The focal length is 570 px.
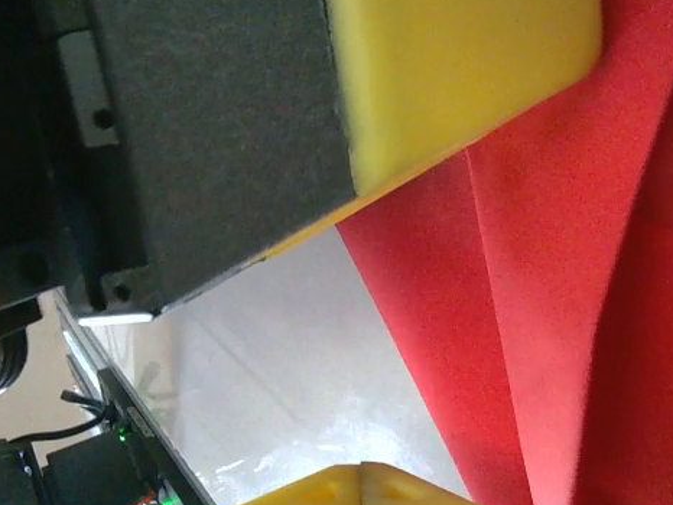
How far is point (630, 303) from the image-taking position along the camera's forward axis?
0.279 ft

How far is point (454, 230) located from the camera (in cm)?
11.4

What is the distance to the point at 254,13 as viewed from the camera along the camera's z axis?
6.5 centimetres

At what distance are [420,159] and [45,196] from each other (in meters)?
0.054

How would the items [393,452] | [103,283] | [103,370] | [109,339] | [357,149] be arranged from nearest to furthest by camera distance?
[357,149]
[103,283]
[393,452]
[109,339]
[103,370]

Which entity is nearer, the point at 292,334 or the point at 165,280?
the point at 165,280

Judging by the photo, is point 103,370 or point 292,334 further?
point 103,370

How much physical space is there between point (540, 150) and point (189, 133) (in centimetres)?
5.5

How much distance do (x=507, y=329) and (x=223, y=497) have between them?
0.806 ft

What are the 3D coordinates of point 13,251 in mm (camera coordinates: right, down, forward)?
(-47, 0, 83)

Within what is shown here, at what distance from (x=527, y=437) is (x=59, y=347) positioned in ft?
2.267

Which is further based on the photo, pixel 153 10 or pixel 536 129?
pixel 536 129

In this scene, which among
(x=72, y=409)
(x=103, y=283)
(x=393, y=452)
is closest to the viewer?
(x=103, y=283)

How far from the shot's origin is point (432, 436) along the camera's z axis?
13.6 centimetres

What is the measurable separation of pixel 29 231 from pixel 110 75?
2.8 cm

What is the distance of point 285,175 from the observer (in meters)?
0.068

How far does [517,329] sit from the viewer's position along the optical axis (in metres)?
0.105

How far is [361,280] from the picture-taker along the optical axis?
14.7 centimetres

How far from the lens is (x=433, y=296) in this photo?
0.404 feet

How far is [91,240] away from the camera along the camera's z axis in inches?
3.33

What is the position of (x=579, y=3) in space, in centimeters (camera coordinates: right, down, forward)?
(3.1, -3.2, 7.3)

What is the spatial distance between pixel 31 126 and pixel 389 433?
113mm

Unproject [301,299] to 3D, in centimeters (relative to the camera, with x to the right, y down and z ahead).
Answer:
(-1.1, 1.5, 17.6)
